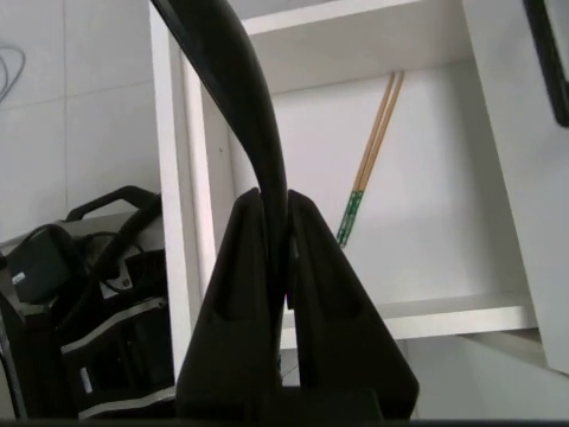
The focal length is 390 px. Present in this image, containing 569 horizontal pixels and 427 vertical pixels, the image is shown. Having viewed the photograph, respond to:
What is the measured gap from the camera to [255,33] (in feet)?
1.297

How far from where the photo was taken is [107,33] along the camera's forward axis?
102.1 cm

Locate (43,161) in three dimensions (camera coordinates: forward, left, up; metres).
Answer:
(0.986, 0.657, 0.141)

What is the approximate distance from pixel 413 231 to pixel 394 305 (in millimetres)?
93

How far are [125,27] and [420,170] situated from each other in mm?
921

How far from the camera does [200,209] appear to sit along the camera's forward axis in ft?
1.198

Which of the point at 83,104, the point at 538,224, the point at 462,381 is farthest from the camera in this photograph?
the point at 83,104

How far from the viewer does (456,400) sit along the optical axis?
486 mm

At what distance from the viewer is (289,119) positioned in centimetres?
52.0

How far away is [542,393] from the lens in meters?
0.302

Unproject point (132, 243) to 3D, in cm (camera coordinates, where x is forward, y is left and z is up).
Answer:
(66.6, 27.3, -5.4)

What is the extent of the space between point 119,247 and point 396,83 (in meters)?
0.505

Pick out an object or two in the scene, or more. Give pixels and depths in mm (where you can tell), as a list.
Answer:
- white pull-out drawer [180,178]: 340 mm
- curved handle [224,82]

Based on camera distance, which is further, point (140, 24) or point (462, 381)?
point (140, 24)

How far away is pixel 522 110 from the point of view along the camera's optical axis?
0.288 meters

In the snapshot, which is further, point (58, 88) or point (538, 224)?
point (58, 88)

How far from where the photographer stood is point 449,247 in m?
0.477

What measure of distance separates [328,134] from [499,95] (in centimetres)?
22.5
